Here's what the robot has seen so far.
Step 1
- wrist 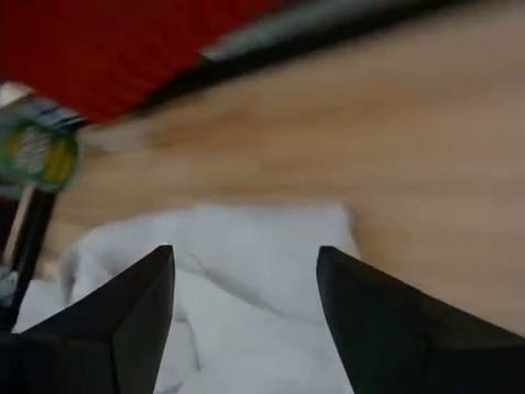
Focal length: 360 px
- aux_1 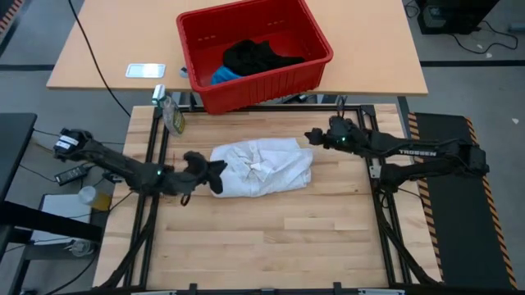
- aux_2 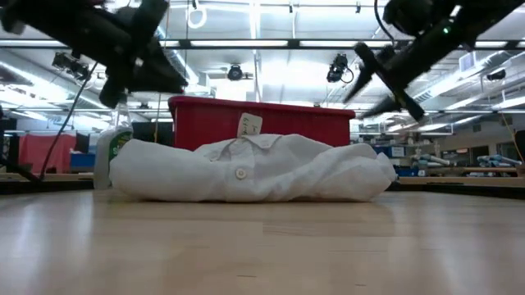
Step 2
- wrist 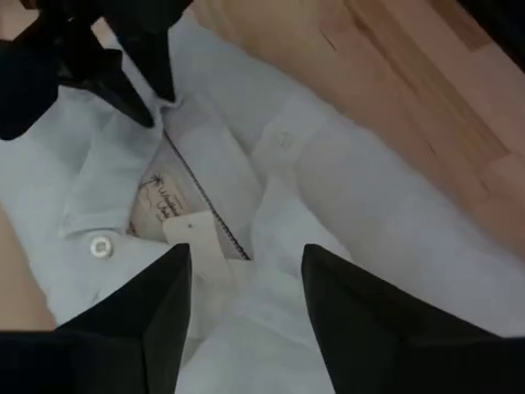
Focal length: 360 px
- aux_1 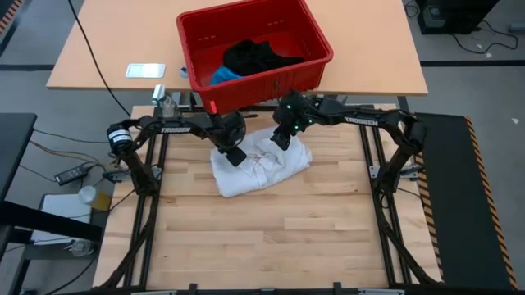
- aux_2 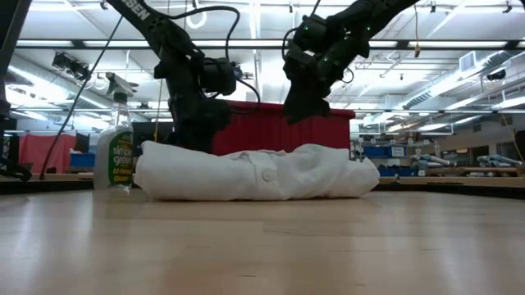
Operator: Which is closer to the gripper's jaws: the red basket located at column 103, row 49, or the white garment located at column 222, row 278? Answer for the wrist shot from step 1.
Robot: The white garment
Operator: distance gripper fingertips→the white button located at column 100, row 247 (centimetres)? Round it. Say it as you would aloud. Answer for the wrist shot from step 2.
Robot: Sixteen centimetres
